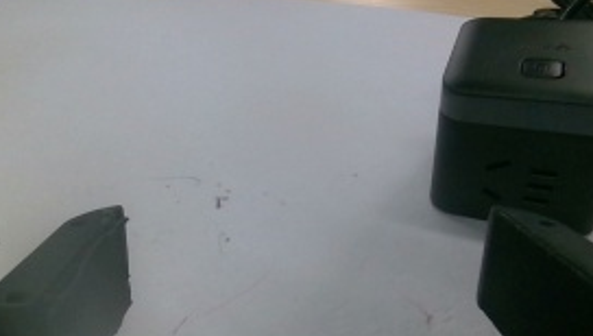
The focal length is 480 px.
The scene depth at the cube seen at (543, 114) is 15.5 centimetres.
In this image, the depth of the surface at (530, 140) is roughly 16.1 centimetres.
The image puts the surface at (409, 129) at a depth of 24.0 centimetres.
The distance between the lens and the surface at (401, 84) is 27.5 centimetres.
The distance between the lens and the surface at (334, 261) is 18.1 centimetres.
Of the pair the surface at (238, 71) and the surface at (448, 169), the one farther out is the surface at (238, 71).
